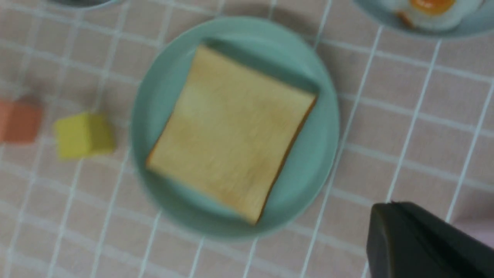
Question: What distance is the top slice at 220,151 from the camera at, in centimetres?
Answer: That's 30.7 cm.

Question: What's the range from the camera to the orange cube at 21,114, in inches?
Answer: Depth: 13.5 in.

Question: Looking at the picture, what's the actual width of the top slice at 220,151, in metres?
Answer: 0.113 m or so.

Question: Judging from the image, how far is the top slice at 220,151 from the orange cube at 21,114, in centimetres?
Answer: It's about 20.4 cm.

